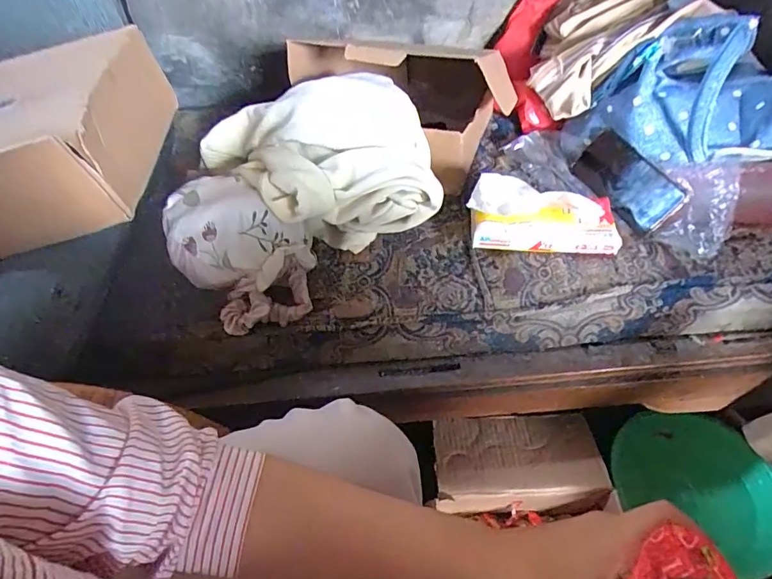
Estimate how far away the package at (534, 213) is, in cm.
58.3
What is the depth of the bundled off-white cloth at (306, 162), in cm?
60.8
